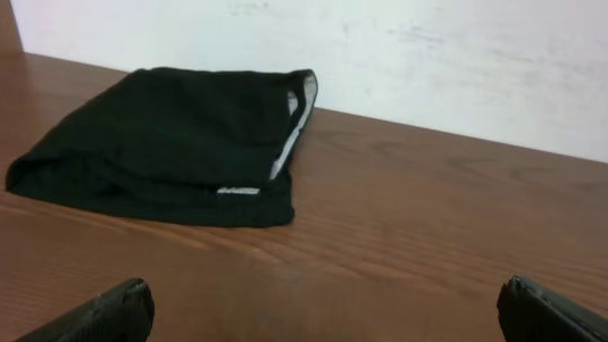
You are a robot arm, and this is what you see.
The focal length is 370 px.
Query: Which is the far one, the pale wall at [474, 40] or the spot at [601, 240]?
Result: the pale wall at [474, 40]
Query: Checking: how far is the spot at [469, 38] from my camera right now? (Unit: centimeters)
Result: approx. 51.5 cm
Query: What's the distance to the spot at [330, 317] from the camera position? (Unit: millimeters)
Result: approx. 283 mm
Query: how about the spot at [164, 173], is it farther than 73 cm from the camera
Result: no
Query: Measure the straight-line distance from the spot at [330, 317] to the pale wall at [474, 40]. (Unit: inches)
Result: approx. 17.5 in
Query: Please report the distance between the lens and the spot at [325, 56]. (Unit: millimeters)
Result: approx. 566 mm
